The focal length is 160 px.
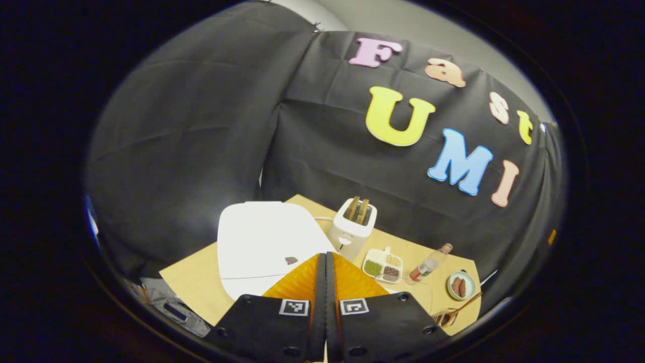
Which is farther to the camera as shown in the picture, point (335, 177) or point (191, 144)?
point (335, 177)

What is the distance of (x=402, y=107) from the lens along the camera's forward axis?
0.671 m

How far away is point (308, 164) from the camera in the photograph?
933 mm

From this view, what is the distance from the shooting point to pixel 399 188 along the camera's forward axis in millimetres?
794

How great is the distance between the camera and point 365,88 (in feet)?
2.299

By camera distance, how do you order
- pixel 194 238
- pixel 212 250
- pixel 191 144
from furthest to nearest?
pixel 194 238
pixel 191 144
pixel 212 250

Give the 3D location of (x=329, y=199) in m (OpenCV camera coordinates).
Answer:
(0.031, 0.113, 0.960)

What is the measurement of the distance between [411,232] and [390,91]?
2.990 feet

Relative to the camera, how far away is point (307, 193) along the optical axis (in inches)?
39.36

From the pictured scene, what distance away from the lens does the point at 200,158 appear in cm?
63.8

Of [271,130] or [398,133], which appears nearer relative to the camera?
[398,133]

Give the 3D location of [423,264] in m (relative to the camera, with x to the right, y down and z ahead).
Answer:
(0.348, 0.326, 0.417)

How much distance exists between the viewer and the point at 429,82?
0.559 meters

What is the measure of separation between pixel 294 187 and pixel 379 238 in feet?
2.031

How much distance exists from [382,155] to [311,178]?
43.4cm

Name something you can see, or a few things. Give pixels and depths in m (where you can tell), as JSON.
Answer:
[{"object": "white rice cooker", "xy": [262, 242]}, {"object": "small dark button", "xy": [292, 259]}, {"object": "white toaster", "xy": [354, 226], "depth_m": 0.505}, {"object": "small bottle", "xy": [429, 265], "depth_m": 0.395}]

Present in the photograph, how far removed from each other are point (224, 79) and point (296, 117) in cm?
50.3

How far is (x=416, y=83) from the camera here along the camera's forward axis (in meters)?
0.593
